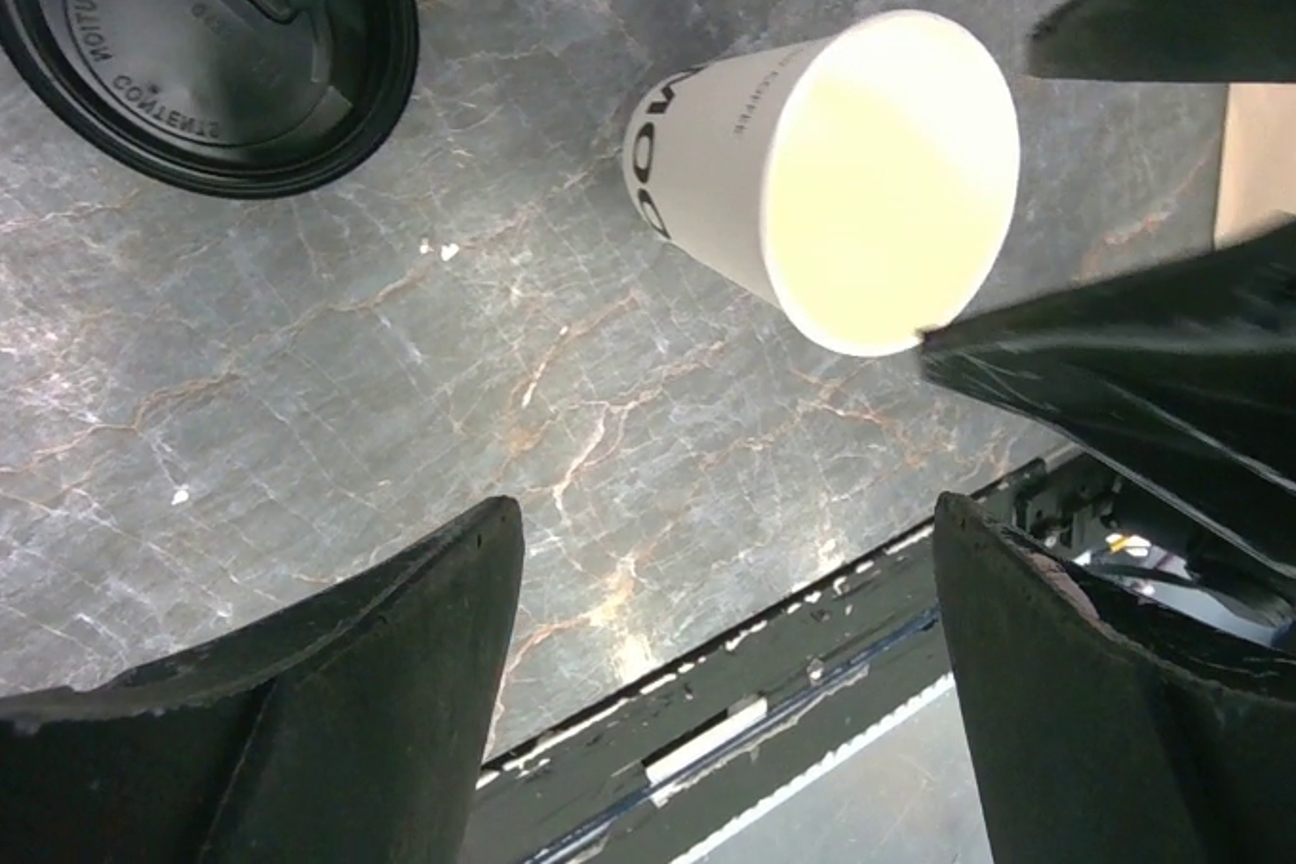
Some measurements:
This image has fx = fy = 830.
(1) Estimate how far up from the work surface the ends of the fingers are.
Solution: The tool tip's height over the work surface is 16.4 centimeters.
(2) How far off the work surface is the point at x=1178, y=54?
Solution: Measured up from the work surface, the point at x=1178, y=54 is at 15.9 centimeters.
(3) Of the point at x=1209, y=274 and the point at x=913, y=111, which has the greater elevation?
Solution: Of the point at x=1209, y=274 and the point at x=913, y=111, the point at x=1209, y=274 is higher.
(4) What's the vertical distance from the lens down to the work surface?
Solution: The camera is 27.6 centimeters above the work surface.
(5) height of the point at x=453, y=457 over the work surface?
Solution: The point at x=453, y=457 is 0.0 centimeters above the work surface.
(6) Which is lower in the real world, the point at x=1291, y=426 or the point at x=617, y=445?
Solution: Of the point at x=1291, y=426 and the point at x=617, y=445, the point at x=617, y=445 is lower.
